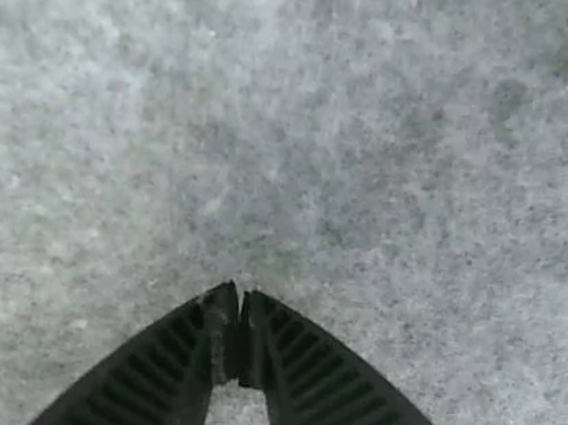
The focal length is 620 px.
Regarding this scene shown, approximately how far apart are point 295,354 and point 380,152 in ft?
0.135

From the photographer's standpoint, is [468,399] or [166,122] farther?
[468,399]

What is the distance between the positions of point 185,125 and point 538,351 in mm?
90

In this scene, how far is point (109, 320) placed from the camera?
0.127m

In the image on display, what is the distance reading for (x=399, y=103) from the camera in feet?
0.380

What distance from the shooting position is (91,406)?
8.9cm

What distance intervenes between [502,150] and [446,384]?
54 millimetres

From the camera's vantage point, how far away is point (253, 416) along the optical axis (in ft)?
0.453

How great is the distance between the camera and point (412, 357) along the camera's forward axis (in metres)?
0.136

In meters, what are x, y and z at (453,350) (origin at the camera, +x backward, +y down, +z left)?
(-0.136, 0.030, -0.037)

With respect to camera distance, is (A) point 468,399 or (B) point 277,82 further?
(A) point 468,399

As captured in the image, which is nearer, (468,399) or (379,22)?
(379,22)

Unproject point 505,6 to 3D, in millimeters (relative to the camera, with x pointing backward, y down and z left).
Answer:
(-111, -37, -39)

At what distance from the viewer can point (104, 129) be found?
0.369ft

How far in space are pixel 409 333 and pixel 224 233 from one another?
46 millimetres

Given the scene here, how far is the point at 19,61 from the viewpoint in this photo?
107 millimetres

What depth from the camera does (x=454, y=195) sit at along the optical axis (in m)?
0.123

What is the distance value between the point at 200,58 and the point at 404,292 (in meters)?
0.063

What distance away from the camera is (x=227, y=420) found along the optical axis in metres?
0.138

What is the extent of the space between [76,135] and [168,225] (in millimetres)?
24

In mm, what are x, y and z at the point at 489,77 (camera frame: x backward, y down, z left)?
(-116, -25, -38)
